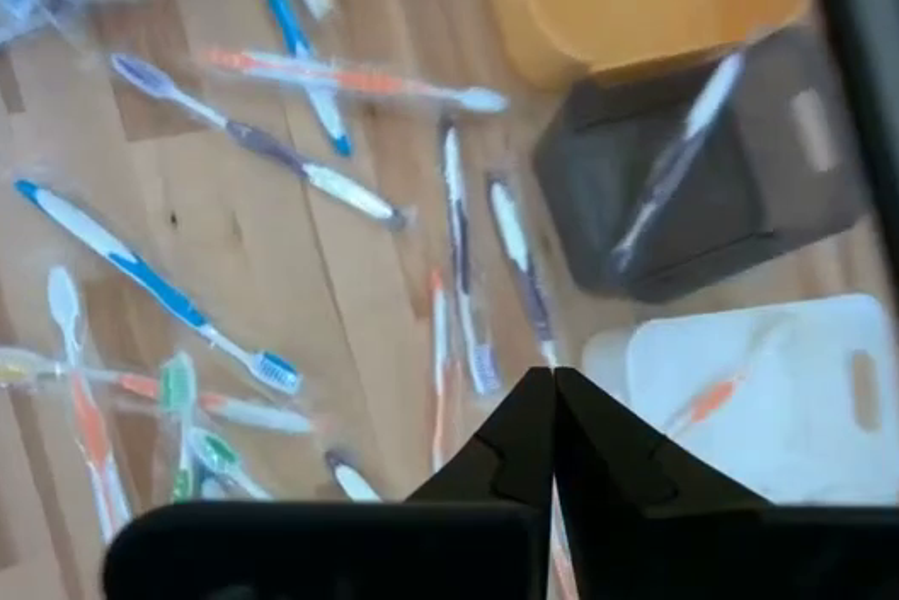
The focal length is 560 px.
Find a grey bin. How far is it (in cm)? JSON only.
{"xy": [704, 174], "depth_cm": 42.7}
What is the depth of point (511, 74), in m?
0.388
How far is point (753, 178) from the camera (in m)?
0.439
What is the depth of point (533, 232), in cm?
38.5
